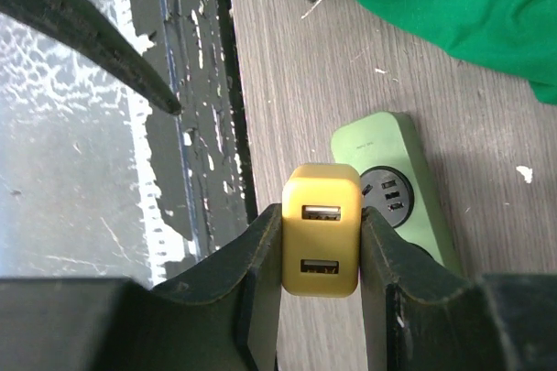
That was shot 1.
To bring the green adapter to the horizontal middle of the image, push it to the left.
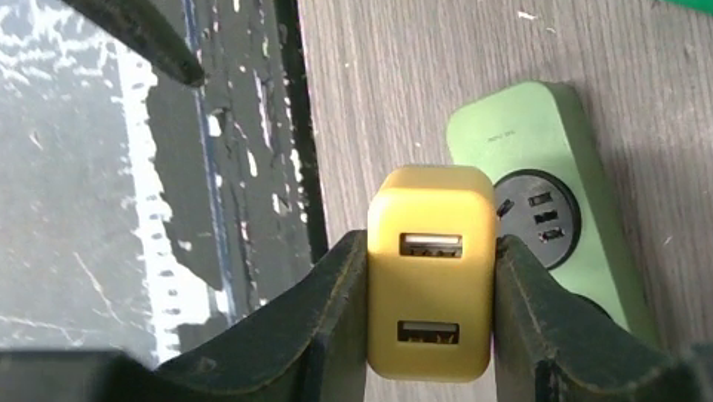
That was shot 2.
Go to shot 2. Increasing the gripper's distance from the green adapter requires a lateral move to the left.
